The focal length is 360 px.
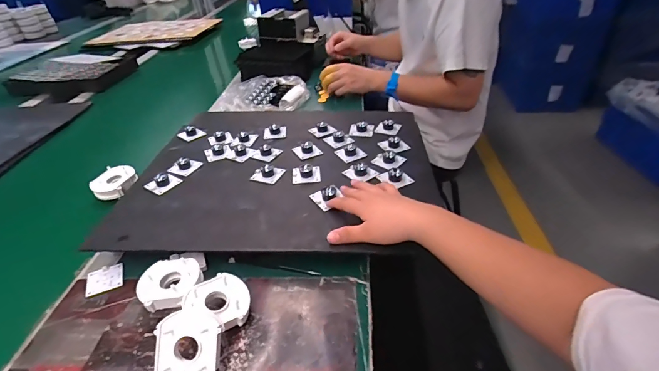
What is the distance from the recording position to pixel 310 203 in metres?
0.526

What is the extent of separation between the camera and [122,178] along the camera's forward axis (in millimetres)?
622

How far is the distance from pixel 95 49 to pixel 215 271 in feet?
4.811

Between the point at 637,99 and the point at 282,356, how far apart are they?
2.613 m

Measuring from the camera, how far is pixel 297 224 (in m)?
0.491

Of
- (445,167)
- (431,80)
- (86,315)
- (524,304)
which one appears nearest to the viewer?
(524,304)

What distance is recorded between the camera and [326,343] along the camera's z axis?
391mm

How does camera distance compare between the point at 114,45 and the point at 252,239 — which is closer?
the point at 252,239

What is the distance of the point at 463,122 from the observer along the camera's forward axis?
1020mm

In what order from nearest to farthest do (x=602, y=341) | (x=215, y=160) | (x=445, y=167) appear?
(x=602, y=341) < (x=215, y=160) < (x=445, y=167)

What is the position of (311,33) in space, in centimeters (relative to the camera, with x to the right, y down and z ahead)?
(-5.8, -47.5, 113.3)

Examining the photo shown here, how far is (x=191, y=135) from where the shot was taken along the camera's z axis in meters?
0.723

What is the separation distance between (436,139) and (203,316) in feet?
2.773

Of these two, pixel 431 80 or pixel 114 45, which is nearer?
pixel 431 80

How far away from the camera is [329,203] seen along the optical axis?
0.509 m

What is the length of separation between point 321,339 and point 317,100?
67.4 centimetres

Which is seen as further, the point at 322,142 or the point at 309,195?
the point at 322,142

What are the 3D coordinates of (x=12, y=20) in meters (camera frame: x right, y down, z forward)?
(-1.512, -0.787, 1.725)

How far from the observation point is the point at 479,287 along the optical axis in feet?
1.258

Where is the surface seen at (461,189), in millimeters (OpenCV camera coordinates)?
(647, 20, 1768)

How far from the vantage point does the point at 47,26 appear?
1.848 metres

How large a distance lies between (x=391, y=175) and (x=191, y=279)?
31.9 cm

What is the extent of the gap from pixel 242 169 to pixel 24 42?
6.052ft
